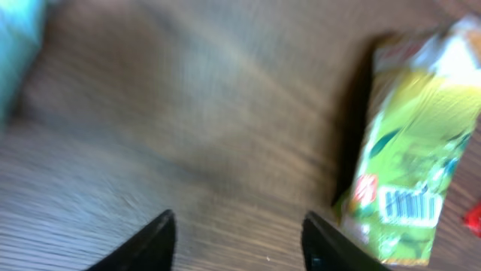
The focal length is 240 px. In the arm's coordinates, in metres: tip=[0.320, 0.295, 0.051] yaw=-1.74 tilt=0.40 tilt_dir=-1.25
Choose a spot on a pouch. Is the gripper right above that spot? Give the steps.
Pouch: at (409, 159)
Where the gripper would land: (207, 174)
Error right in the image ≈ 0.113 m
Error up in the image ≈ 0.008 m
Image right, in the arm's axes = (cos(yaw), sin(yaw)) = (cos(-1.74), sin(-1.74)) = (-0.168, -0.986)
Image up, in the arm's axes = (-sin(yaw), cos(yaw)) = (0.986, -0.168)
Move = error right · image right + error up · image up = 0.113 · (-0.168, -0.986) + 0.008 · (0.986, -0.168) = (-0.011, -0.113) m
New position = tip + move = (0.320, 0.295) + (-0.011, -0.113) = (0.309, 0.182) m
Length of the move = √((-0.011)² + (-0.113)²) = 0.114 m
Lined up (within 0.02 m)? 0.114 ≥ 0.02, so no
